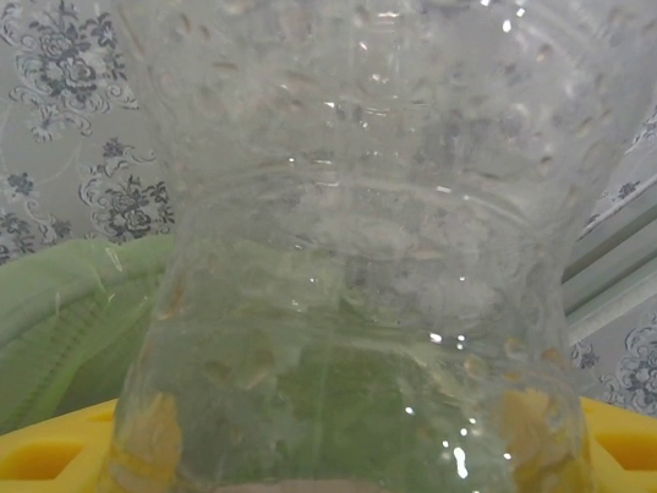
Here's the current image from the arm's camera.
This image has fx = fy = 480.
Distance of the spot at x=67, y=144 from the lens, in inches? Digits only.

9.3

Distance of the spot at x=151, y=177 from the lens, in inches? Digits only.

10.0

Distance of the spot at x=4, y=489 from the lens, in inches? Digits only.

2.4

